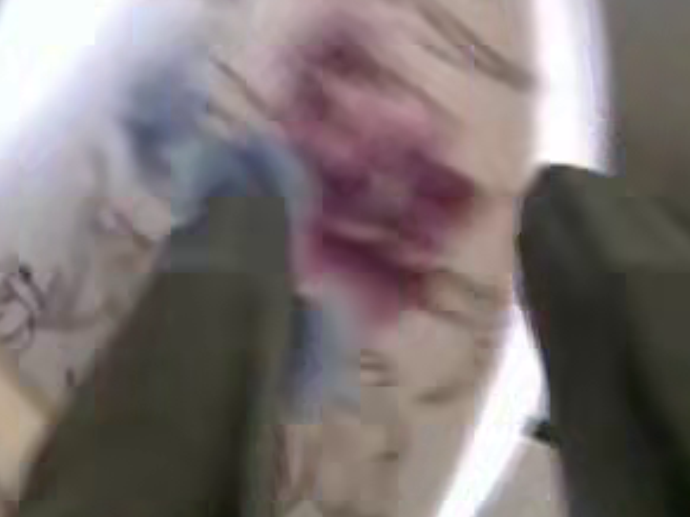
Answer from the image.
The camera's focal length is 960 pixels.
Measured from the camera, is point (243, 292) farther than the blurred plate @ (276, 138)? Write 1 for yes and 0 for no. 0
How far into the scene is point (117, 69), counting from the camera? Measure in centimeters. Approximately 25.0 centimeters
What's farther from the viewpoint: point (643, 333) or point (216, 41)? Point (216, 41)
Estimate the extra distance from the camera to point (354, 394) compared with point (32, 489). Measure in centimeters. Approximately 10.1 centimeters
